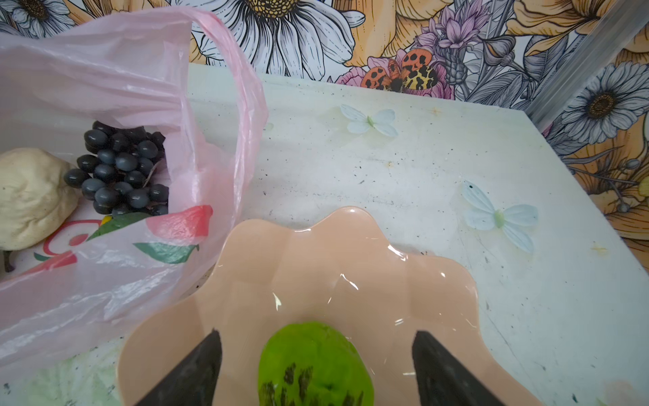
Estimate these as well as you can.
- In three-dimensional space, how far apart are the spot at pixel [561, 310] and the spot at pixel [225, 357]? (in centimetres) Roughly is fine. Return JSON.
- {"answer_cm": 33}
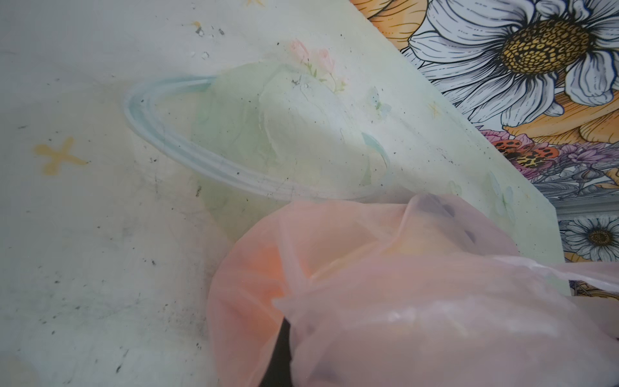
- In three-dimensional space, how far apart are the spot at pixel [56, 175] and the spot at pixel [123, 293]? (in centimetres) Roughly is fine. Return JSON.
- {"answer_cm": 8}
